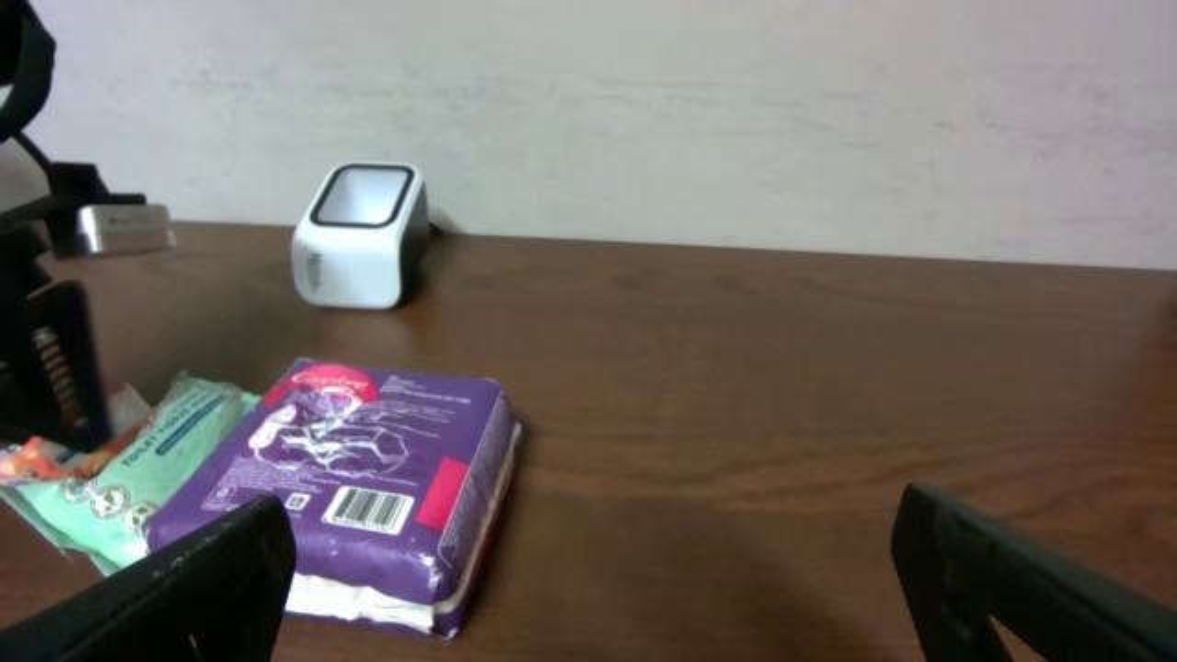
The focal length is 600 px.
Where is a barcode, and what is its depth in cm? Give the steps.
Position in the image: (365, 508)
Endpoints: (331, 503), (407, 516)
Size in pixels = sqrt((407 - 331)^2 + (516 - 503)^2) = 77 px
Physical size: about 3.1 cm
Distance = focal length * physical size / size in pixels = 600 * 3.1 / 77 = 24.2 cm
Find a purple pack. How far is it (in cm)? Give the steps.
Position in the image: (377, 447)
Endpoints: (201, 467), (495, 512)
Size in pixels = sqrt((495 - 201)^2 + (512 - 467)^2) = 297 px
Physical size: about 12.7 cm
Distance = focal length * physical size / size in pixels = 600 * 12.7 / 297 = 25.7 cm
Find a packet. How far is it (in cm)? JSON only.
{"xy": [87, 513], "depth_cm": 25.3}
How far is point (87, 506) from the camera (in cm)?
25.5
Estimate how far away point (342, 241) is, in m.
0.450
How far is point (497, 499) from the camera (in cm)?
28.7
